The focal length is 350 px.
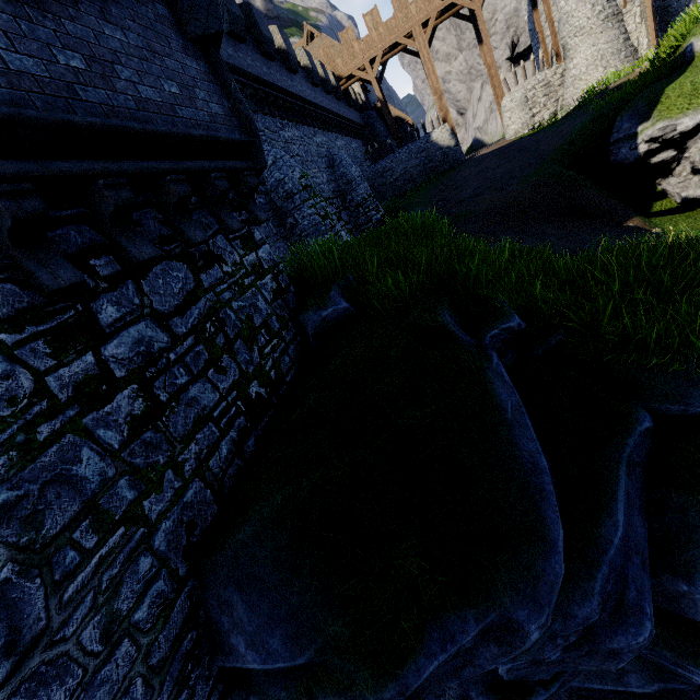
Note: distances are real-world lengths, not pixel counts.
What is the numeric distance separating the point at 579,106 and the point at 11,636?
28460mm

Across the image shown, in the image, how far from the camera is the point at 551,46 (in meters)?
23.5

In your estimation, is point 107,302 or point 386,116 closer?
point 107,302

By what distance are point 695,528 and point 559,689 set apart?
2486mm

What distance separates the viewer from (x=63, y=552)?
264 cm

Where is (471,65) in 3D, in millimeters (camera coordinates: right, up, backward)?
(18271, 42687, -52438)

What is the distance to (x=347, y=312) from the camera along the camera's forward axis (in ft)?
20.6

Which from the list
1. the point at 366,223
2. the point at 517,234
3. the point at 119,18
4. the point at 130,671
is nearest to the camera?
the point at 130,671

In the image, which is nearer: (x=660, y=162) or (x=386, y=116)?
(x=660, y=162)

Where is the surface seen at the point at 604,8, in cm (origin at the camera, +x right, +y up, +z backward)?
(1460, 1962, -2009)

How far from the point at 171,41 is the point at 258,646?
764cm

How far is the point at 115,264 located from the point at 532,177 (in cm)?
1617

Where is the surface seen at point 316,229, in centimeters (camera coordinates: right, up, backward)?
(-133, 482, -1396)

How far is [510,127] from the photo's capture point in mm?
25953

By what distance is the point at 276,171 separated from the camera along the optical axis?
13461 millimetres

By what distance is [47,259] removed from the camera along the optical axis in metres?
3.06

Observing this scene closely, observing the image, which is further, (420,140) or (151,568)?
(420,140)

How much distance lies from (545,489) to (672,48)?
19.7 m

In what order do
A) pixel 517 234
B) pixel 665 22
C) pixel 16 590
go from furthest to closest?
pixel 665 22
pixel 517 234
pixel 16 590

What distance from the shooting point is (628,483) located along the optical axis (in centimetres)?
400

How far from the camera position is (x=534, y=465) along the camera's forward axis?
3.54m

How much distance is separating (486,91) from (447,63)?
10672mm

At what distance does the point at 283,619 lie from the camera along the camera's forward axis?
10.1ft
